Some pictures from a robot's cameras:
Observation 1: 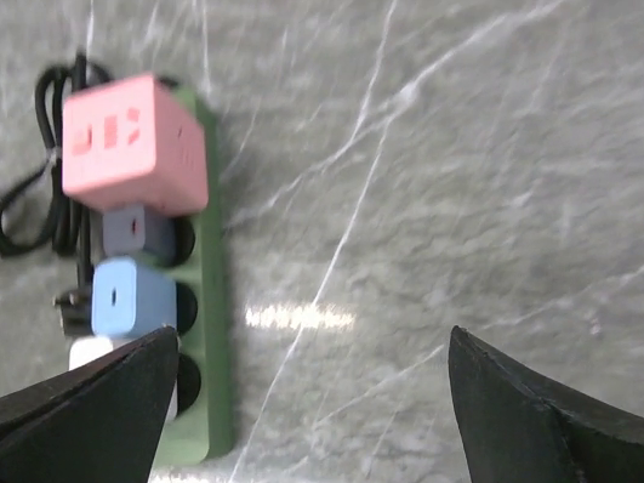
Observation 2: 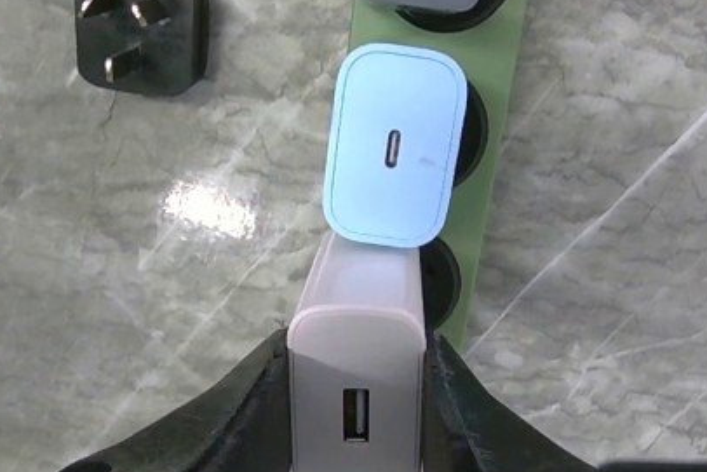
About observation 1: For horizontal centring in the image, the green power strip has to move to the right.
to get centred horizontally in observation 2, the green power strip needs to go left.
